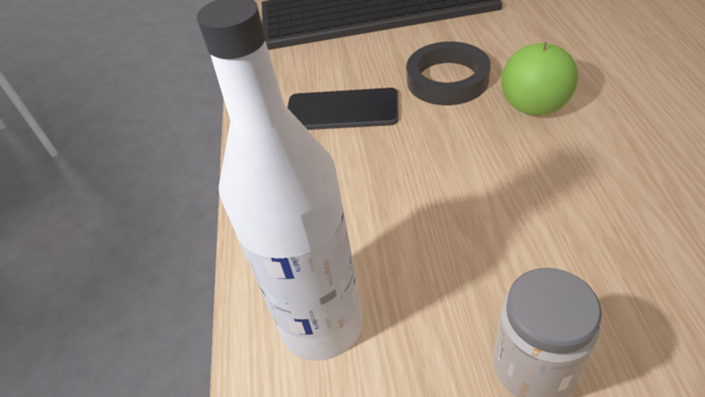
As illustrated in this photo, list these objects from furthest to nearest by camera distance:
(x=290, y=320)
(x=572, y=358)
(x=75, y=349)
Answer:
(x=75, y=349) → (x=290, y=320) → (x=572, y=358)

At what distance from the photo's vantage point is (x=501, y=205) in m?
0.547

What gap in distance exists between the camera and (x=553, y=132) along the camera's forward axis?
61.1cm

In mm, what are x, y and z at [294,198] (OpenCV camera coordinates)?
(-34, 0, 315)

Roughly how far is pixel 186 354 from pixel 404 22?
1109 mm

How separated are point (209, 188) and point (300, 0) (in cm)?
116.4

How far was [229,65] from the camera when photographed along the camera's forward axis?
0.265m

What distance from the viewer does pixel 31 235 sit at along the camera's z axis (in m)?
1.842

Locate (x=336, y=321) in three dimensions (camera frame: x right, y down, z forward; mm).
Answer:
(-13, 97, 419)

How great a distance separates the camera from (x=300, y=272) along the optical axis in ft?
1.176

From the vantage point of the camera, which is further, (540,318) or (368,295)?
(368,295)

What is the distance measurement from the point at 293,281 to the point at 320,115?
1.113ft

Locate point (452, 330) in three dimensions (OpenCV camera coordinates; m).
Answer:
(0.086, 0.114, 0.461)

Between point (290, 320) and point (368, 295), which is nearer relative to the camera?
point (290, 320)

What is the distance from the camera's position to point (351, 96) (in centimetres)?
68.3

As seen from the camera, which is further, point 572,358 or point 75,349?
point 75,349

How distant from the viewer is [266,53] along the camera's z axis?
274mm

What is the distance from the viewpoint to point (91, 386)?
4.728 feet

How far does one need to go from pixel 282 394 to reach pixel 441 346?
0.455ft

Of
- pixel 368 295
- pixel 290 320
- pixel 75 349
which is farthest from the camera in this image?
pixel 75 349

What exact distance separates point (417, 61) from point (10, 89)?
69.87 inches

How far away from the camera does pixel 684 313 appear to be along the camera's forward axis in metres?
0.448
